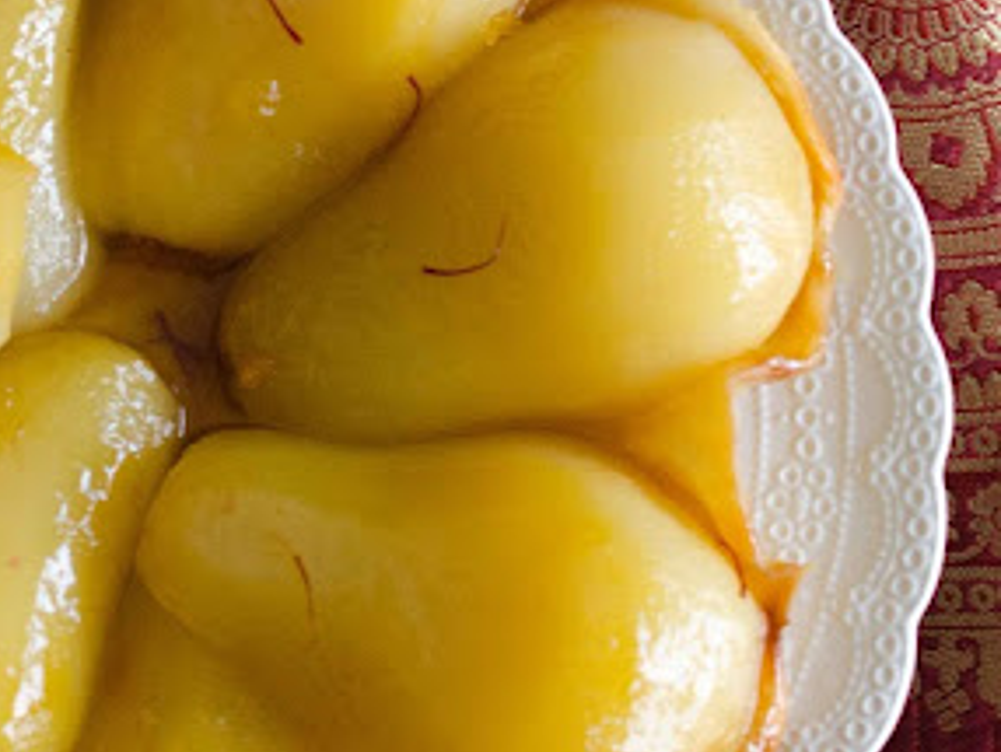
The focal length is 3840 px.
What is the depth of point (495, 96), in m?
0.588
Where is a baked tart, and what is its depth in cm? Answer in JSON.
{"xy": [138, 407], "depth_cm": 59.7}
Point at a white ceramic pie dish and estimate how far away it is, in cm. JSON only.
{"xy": [796, 487], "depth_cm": 64.7}
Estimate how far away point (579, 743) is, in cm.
56.3
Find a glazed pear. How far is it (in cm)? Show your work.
Location: (477, 634)
Edges: (162, 494), (736, 746)
Span in pixels = sqrt((736 - 162)^2 + (746 - 494)^2) = 627 px
Real span ≈ 9.3 cm
Distance from the camera = focal length * real span / span in pixels = 3840 * 9.3 / 627 = 57.0 cm
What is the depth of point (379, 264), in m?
0.588
